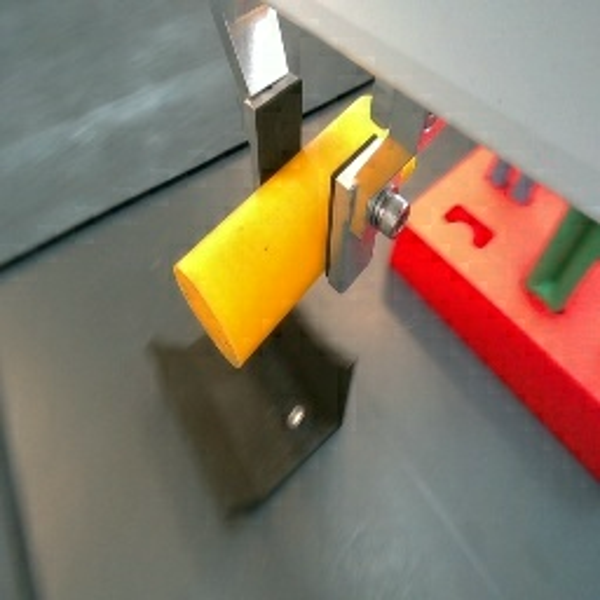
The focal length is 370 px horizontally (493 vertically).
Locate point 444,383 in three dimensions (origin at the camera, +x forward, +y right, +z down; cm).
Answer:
(31.3, 13.0, 5.4)

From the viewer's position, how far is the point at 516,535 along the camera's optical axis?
0.26 metres

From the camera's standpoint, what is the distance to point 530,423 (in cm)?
29.7

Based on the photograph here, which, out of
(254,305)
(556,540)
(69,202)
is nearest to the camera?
(254,305)

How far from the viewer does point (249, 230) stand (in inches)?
5.10

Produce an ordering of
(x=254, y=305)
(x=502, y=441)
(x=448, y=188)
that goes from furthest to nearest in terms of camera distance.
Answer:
(x=448, y=188)
(x=502, y=441)
(x=254, y=305)

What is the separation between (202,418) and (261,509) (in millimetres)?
65

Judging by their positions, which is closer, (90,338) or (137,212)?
(90,338)

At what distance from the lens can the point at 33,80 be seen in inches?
14.60

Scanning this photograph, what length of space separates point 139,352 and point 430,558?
0.855 ft

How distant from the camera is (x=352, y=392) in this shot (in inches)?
12.12

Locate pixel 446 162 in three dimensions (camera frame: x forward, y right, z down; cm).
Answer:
(45.9, 19.3, -13.0)

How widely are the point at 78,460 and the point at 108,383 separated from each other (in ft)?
0.17

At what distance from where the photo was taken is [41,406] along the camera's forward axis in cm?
29.7

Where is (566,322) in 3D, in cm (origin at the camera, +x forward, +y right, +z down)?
(28.4, 21.4, 1.3)

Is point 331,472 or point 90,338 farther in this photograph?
point 90,338

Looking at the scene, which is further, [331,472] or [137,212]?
[137,212]

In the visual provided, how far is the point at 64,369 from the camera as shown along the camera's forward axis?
12.33 inches

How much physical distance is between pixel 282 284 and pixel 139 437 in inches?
8.29

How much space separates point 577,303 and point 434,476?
0.16 meters

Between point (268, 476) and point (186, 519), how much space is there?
0.06 meters

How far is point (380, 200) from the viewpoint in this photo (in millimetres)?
120

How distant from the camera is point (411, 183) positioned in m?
0.44
